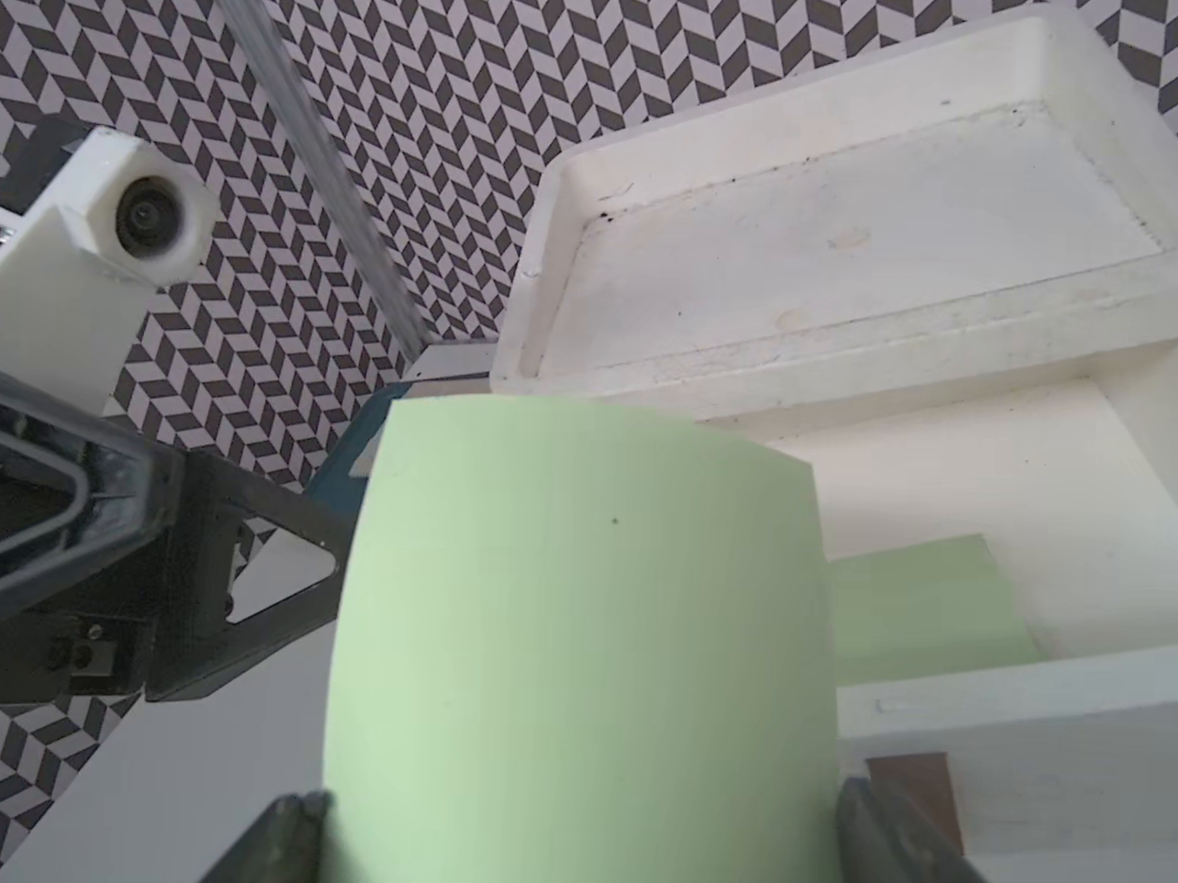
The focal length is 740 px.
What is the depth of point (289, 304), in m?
0.84
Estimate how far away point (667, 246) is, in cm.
37.4
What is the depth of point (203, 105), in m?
0.75
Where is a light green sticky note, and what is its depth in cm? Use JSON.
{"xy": [581, 708], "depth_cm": 8.9}
